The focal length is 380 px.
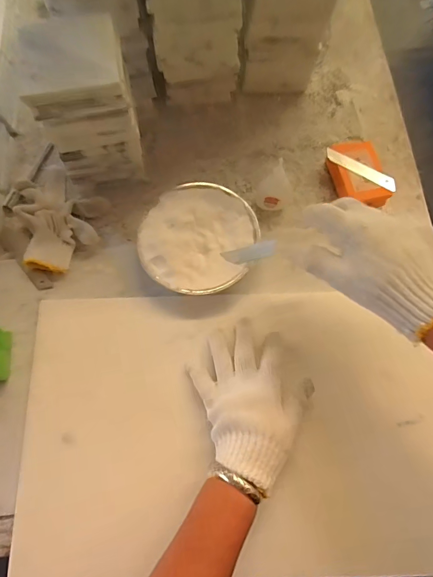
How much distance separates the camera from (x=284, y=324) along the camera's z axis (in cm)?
46.0

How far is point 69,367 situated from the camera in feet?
1.478

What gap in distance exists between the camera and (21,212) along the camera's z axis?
511 mm

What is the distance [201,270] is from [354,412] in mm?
252

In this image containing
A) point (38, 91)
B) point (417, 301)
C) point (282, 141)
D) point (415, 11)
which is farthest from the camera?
point (415, 11)

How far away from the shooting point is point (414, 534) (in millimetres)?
408

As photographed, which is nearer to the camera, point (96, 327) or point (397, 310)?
point (397, 310)

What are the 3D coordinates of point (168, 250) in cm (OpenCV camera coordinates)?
(-5.7, -4.6, 45.0)

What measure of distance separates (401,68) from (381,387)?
1.738 m

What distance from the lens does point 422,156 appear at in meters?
1.660

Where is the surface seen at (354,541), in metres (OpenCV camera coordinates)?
(0.153, 0.278, 0.416)

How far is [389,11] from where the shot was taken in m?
1.721

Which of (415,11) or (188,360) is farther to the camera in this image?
(415,11)

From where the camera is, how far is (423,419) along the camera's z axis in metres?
0.436

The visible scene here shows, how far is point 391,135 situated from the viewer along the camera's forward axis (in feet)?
1.911

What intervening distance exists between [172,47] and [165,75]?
40 mm

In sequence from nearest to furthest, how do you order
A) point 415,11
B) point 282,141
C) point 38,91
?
point 38,91
point 282,141
point 415,11

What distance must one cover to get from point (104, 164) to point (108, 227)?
8.5 cm

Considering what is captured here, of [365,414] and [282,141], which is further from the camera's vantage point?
[282,141]

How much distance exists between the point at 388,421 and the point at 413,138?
1623 millimetres

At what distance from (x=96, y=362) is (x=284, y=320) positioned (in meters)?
0.235

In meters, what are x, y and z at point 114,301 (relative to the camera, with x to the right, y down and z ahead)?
(-0.130, 0.016, 0.478)

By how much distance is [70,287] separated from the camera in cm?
48.6
